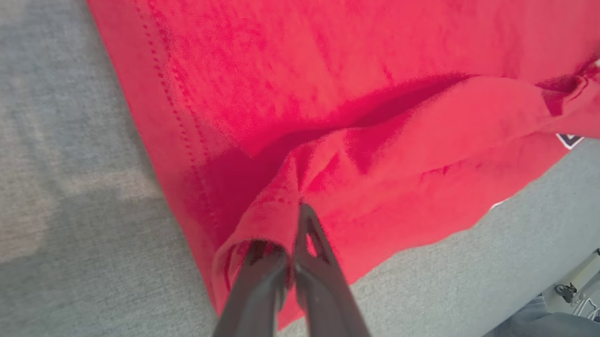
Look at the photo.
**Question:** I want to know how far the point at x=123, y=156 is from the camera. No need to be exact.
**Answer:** ~11 centimeters.

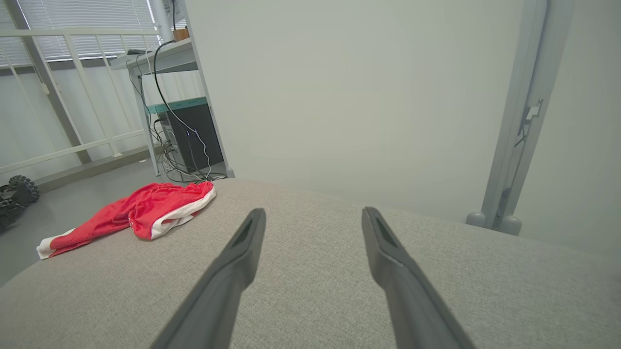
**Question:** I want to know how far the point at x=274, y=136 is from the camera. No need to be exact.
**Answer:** ~82 centimeters.

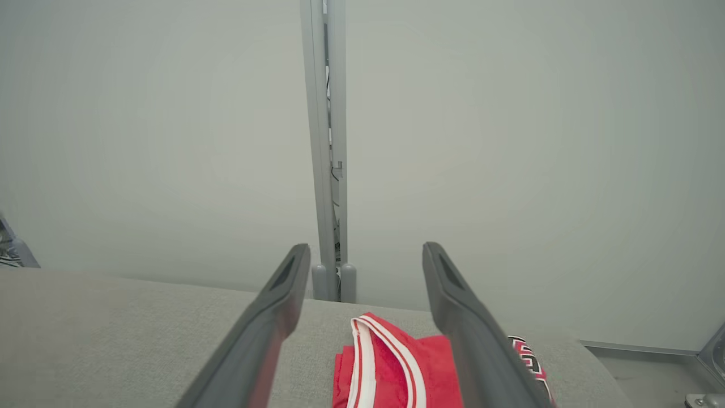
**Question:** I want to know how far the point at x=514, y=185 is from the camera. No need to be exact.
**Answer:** ~53 centimeters.

